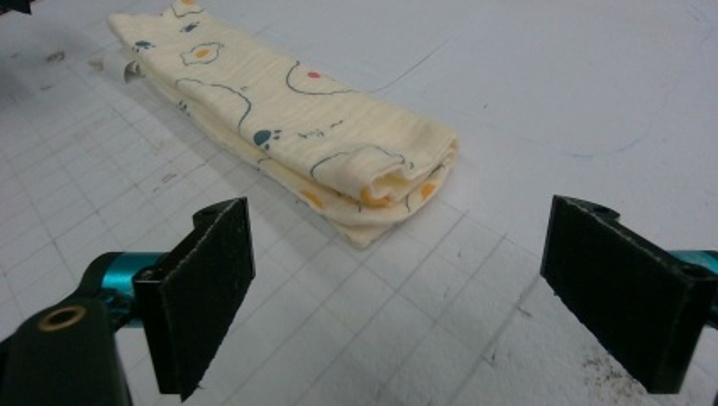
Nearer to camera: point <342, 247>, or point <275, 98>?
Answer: point <342, 247>
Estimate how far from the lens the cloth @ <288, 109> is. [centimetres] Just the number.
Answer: 20.1
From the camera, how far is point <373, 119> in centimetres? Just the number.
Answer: 18.7
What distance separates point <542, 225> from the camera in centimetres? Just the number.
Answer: 15.8
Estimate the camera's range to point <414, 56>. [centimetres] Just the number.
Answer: 25.1
